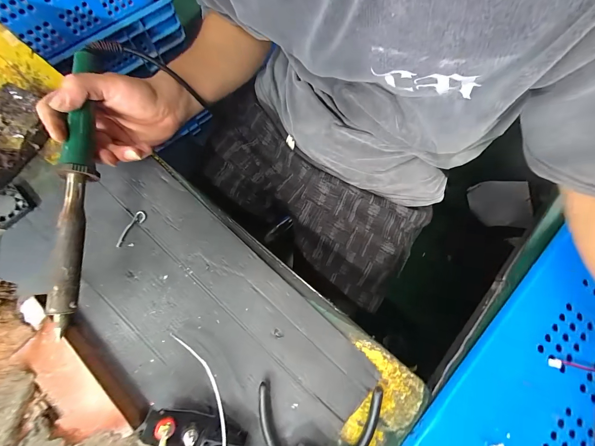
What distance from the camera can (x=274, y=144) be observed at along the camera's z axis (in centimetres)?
43.2

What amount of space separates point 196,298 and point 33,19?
22.41 inches

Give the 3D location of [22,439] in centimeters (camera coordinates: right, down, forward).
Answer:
(-24.5, 19.3, 23.5)

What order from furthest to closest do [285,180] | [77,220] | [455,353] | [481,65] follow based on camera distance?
[285,180] > [455,353] > [77,220] > [481,65]

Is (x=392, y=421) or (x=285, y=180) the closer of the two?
(x=392, y=421)

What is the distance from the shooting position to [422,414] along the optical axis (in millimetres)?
278

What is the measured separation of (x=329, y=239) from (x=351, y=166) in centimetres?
12.5

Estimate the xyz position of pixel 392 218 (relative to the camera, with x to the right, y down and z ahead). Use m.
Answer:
(0.153, -0.008, 0.425)

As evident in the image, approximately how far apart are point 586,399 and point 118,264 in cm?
52.7

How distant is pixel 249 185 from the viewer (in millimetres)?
448

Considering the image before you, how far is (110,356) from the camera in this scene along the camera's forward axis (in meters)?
0.27

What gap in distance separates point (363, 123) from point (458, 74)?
16.4cm

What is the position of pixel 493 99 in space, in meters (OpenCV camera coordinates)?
(0.136, -0.086, 0.183)

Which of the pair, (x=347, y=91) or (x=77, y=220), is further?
(x=347, y=91)

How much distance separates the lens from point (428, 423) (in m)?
0.27

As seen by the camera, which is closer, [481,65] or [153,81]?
[481,65]

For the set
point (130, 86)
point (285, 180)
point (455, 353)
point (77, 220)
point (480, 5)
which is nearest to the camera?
point (480, 5)

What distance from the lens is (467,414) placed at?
0.885 feet

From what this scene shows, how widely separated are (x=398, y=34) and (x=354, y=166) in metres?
0.23

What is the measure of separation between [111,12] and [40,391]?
2.085 ft

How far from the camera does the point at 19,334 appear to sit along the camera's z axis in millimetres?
249

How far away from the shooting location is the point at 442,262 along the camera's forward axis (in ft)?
3.77

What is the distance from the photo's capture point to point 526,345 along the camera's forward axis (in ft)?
0.94
